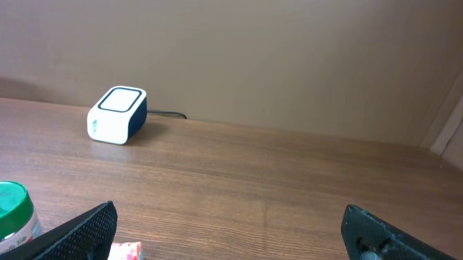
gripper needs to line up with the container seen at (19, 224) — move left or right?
Left.
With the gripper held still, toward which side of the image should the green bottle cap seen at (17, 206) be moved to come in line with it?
Right.
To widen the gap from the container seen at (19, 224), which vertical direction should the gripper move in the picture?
Up.
